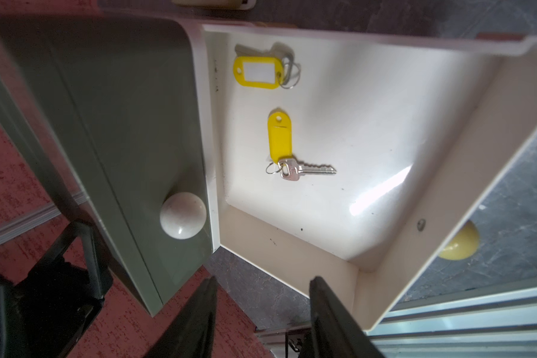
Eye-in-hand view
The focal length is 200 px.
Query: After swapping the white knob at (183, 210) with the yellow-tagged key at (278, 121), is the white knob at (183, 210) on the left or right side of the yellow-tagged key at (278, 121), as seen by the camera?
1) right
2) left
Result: 1)
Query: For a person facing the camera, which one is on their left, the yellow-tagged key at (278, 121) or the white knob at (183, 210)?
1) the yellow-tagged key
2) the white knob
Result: 1)
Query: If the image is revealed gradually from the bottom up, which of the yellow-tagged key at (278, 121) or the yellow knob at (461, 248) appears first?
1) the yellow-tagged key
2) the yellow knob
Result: 2)
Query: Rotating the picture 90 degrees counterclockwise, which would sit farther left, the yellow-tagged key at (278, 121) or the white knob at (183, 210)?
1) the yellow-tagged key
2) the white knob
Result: 1)
